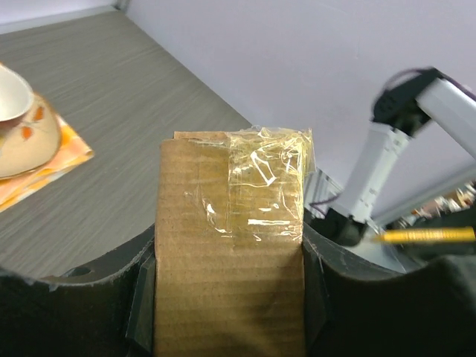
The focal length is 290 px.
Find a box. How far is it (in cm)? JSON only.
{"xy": [227, 245], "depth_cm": 9.5}
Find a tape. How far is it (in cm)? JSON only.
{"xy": [268, 186], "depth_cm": 10.0}
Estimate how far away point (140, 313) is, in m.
0.077
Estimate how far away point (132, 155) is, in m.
0.560
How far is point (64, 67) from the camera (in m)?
0.584
